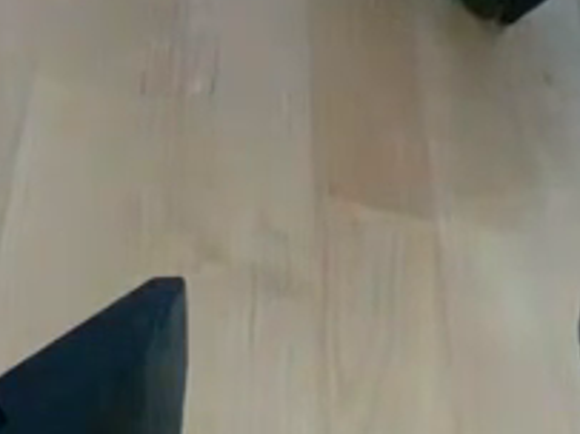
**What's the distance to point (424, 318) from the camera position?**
12 inches

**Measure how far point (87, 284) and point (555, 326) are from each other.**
7 inches

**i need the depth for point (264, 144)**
12 inches

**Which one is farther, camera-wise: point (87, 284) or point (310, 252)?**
Point (310, 252)

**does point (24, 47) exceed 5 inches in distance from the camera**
Yes

